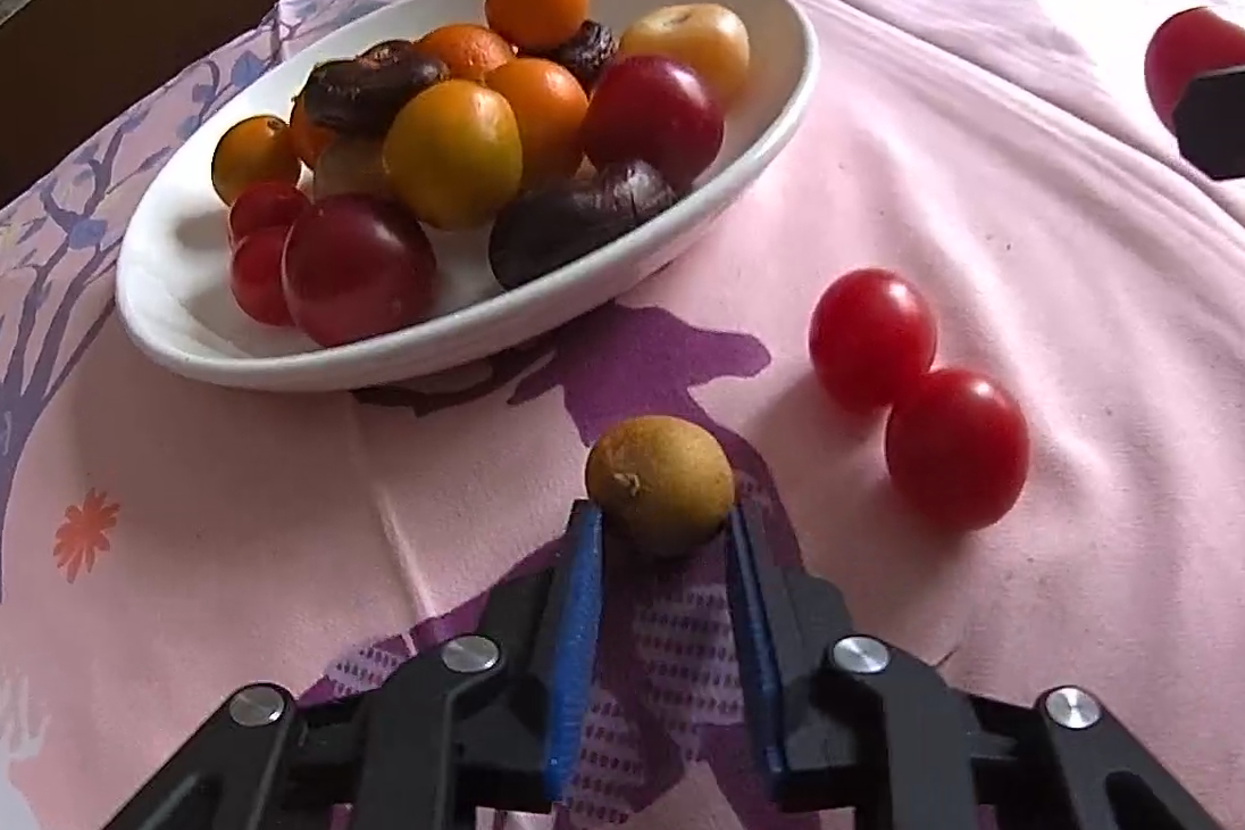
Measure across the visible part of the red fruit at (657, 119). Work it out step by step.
Physical span ≈ 3.6 cm
Endpoints: (591, 100), (722, 139)
Apparent span = √((722 - 591)² + (139 - 100)²) = 137 px
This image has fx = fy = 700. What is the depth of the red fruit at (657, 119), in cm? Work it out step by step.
Distance = focal length · physical span / apparent span = 700 · 3.6 / 137 = 18.4 cm
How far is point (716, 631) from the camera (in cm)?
12.4
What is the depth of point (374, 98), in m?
0.165
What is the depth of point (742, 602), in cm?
9.3
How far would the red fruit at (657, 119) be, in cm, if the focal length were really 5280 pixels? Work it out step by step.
Distance = focal length · physical span / apparent span = 5280 · 3.6 / 137 = 138.7 cm
